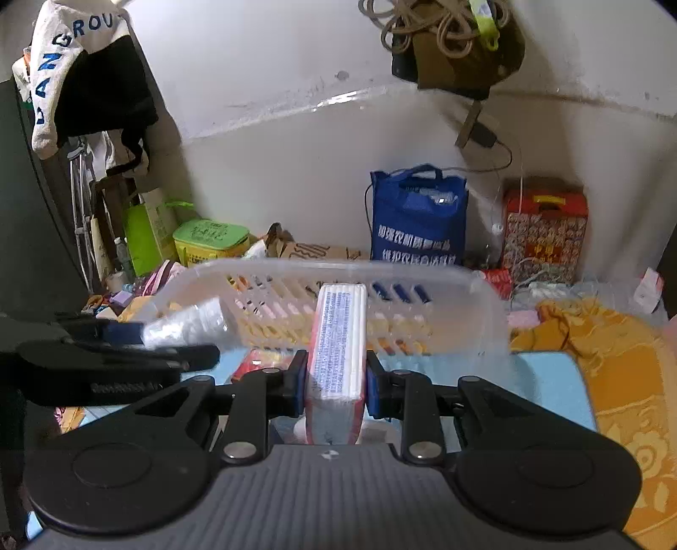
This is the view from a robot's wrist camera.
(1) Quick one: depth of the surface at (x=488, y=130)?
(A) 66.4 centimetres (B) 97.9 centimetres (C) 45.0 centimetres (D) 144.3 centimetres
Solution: (A) 66.4 centimetres
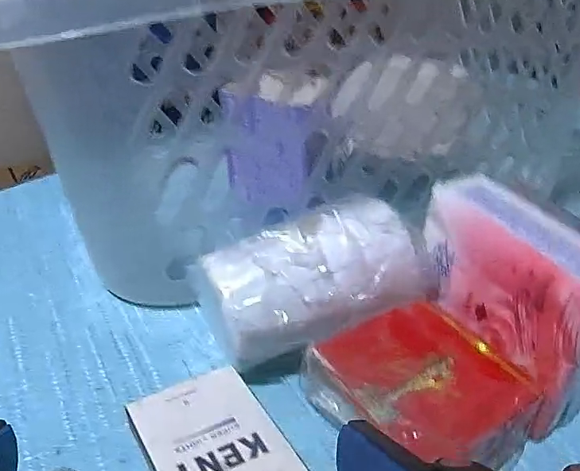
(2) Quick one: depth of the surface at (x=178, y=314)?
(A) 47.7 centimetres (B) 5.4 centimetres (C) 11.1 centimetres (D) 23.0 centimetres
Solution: (D) 23.0 centimetres
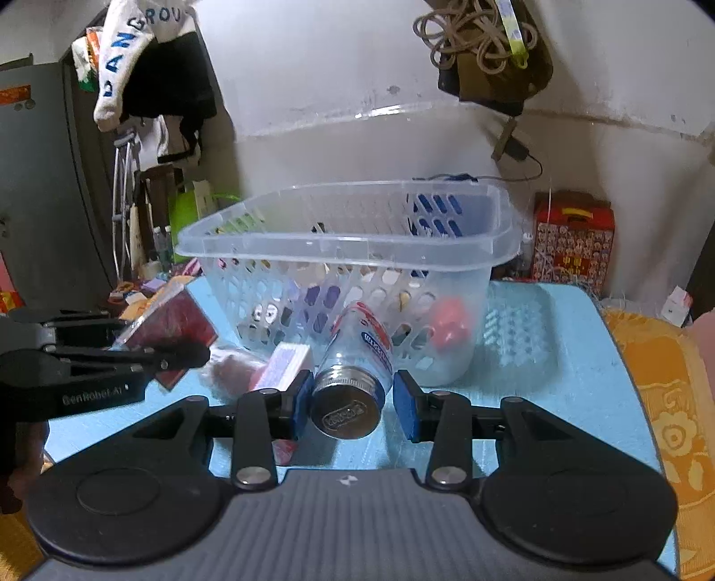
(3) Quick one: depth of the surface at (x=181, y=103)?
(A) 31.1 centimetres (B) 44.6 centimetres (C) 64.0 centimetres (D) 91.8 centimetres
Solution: (D) 91.8 centimetres
